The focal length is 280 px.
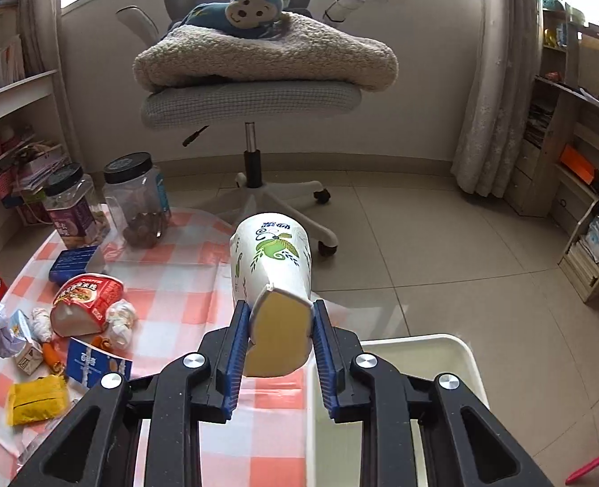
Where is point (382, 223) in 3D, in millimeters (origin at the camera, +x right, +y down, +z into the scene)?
(308, -73, 995)

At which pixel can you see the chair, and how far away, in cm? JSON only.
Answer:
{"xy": [252, 97], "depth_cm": 44.0}

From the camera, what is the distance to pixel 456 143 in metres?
1.24

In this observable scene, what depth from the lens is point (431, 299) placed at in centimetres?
72.0

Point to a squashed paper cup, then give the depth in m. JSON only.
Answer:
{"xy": [273, 271], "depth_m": 0.116}

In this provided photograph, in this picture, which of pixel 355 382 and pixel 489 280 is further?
pixel 489 280

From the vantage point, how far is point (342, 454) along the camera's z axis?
375 mm

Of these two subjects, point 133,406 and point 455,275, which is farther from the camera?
point 455,275

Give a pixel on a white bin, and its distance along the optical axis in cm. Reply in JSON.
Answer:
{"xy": [456, 352], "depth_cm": 31.7}

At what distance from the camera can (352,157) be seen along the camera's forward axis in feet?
4.27

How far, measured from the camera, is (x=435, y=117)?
3.820 ft

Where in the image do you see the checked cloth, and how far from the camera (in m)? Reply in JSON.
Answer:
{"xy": [263, 454], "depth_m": 0.219}

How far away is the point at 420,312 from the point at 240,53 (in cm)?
74.1

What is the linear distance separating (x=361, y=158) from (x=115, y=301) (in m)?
1.23

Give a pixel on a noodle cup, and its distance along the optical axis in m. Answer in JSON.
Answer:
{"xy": [87, 302], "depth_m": 0.294}

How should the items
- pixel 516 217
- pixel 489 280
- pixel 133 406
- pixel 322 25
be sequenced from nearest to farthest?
pixel 133 406, pixel 322 25, pixel 489 280, pixel 516 217

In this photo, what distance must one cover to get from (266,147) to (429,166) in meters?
0.85

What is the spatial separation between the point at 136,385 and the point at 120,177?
42.0cm

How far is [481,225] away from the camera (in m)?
1.01

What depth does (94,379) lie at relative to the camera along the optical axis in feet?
0.77

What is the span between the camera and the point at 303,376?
0.969 ft

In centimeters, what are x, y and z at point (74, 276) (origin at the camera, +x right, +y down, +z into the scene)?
(-37.8, 5.7, 34.8)
